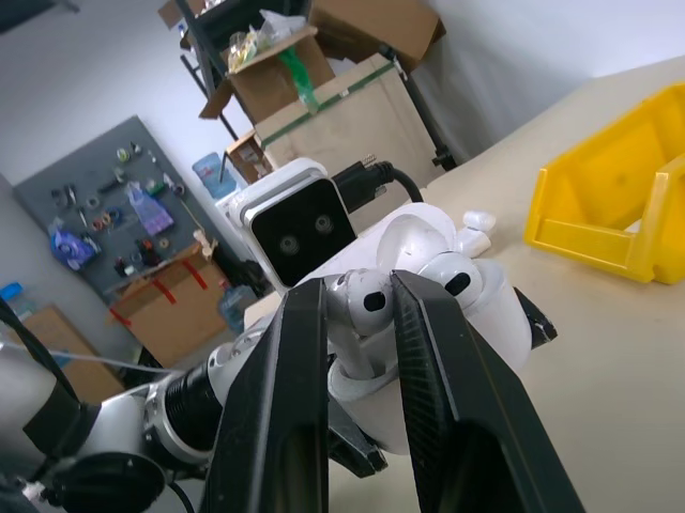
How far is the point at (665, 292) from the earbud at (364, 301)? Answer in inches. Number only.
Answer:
10.0
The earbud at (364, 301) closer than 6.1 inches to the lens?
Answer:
Yes
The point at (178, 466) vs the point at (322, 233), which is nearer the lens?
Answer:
point at (322, 233)
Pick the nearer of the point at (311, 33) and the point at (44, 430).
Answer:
point at (44, 430)
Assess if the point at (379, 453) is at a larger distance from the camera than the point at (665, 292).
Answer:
No
